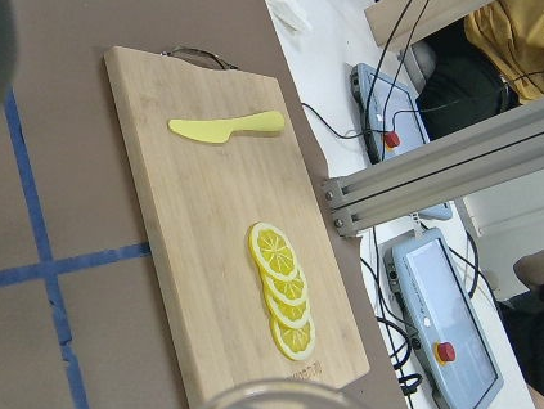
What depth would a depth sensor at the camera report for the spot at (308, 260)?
~59.8 cm.
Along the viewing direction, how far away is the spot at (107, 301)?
~41.8 cm.
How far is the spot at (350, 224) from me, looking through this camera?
~67.4 cm.
